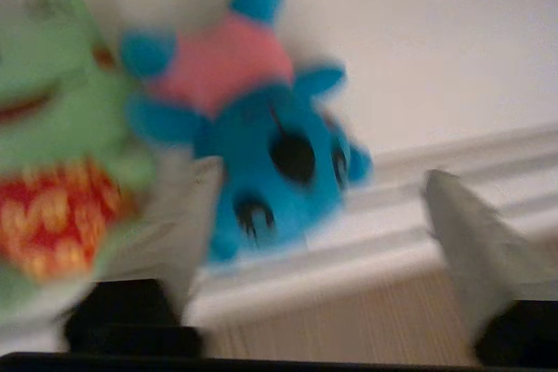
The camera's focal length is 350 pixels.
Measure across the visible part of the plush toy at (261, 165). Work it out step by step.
Physical size ≈ 15.0 cm
Edges: (212, 27), (289, 242)
Apparent size = √((289 - 212)² + (242 - 27)²) = 228 px
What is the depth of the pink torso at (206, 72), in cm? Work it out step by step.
Physical size ≈ 9.2 cm
Edges: (155, 96), (277, 39)
Apparent size = √((277 - 155)² + (96 - 39)²) = 135 px
Depth = focal length · physical size / apparent size = 350 · 9.2 / 135 = 23.9 cm
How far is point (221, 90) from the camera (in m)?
0.213
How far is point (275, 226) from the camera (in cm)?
20.7
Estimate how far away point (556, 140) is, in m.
0.364
